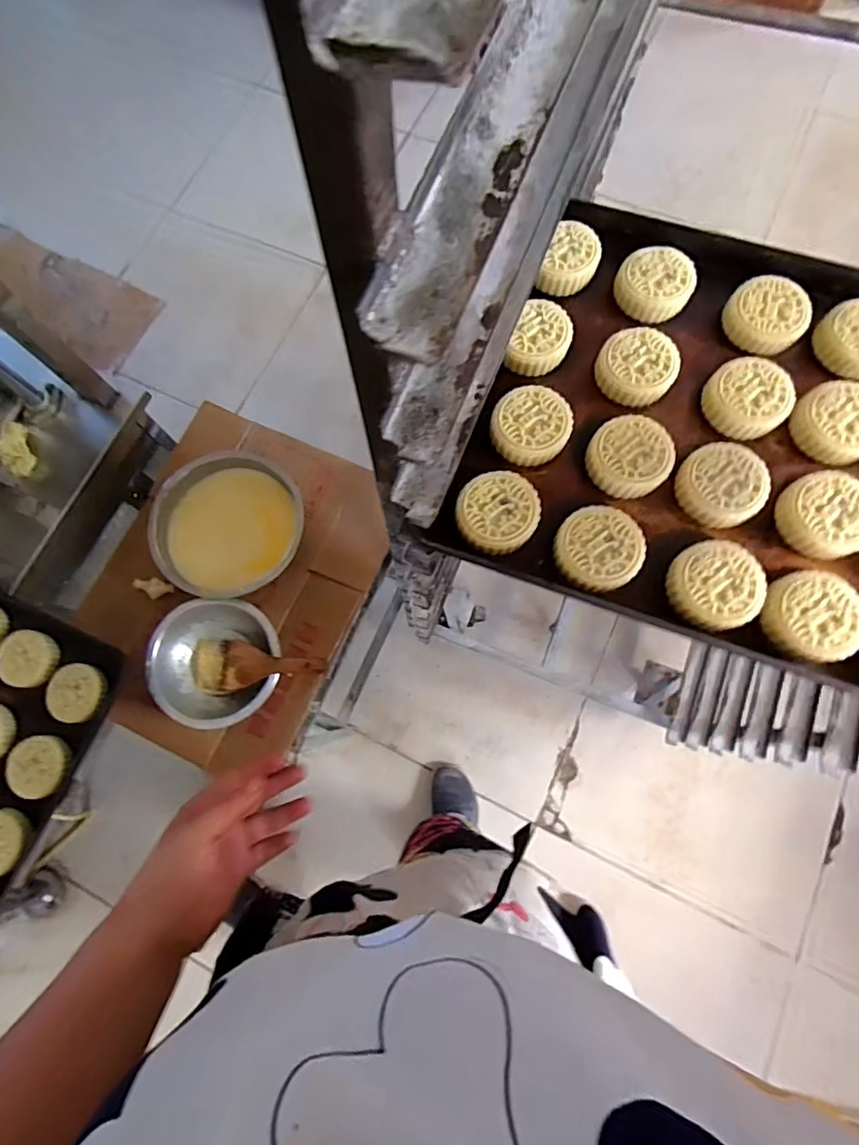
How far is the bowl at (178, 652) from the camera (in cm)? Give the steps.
Opposite edges: (145, 656), (280, 656)
Physical span across the view: about 19.9 cm
Span in the image = 280 - 145 = 135 px
Focal length: about 540 px
Distance = focal length * physical span / span in the image = 540 * 19.9 / 135 = 79.6 cm
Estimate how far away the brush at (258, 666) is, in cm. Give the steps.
Opposite edges: (190, 667), (326, 667)
Physical span across the view: about 20.0 cm
Span in the image = 326 - 190 = 136 px
Distance = focal length * physical span / span in the image = 540 * 20.0 / 136 = 79.4 cm
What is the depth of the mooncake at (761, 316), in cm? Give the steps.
Opposite edges: (721, 315), (812, 315)
Physical span across the view: about 8.8 cm
Span in the image = 812 - 721 = 91 px
Distance = focal length * physical span / span in the image = 540 * 8.8 / 91 = 52.2 cm
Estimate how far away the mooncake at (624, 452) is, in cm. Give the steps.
Opposite edges: (584, 456), (676, 456)
Physical span across the view: about 8.2 cm
Span in the image = 676 - 584 = 92 px
Distance = focal length * physical span / span in the image = 540 * 8.2 / 92 = 48.1 cm
